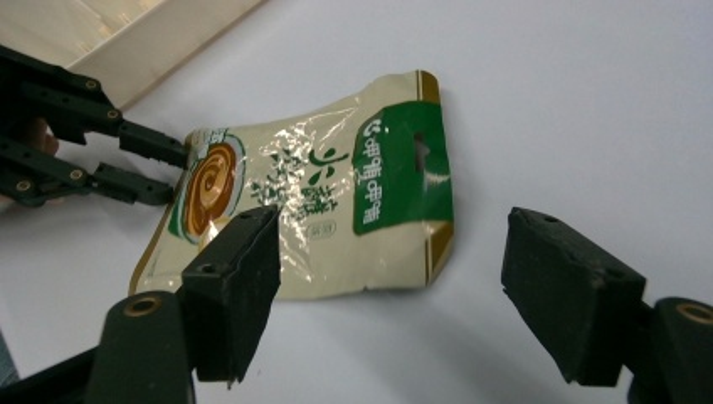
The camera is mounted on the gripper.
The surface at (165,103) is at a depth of 11.9 in.
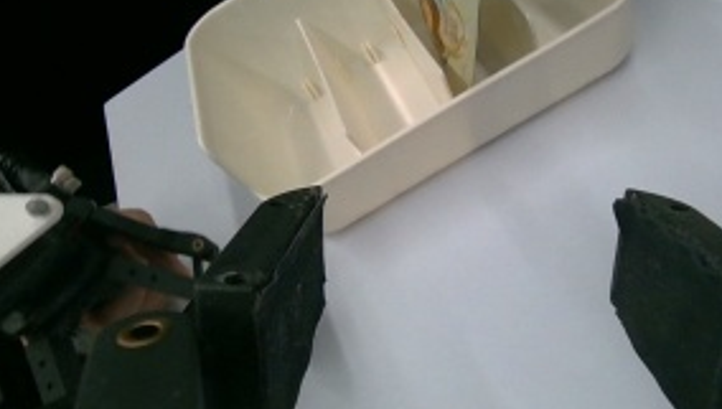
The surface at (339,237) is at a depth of 12.9 in.
